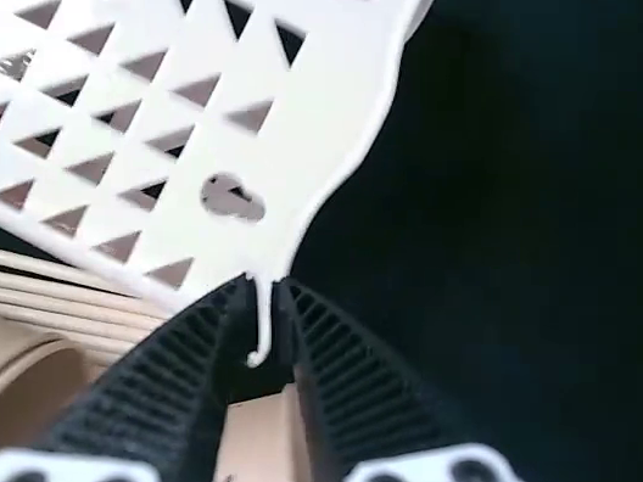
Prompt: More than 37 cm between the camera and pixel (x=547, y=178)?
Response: No

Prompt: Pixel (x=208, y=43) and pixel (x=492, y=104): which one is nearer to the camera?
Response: Pixel (x=208, y=43) is closer to the camera.

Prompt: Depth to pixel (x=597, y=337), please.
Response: Estimated at 22.2 cm.

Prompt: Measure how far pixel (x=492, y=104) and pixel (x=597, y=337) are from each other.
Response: Roughly 10.0 cm.

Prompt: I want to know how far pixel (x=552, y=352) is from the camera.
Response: 22.3 cm or so.

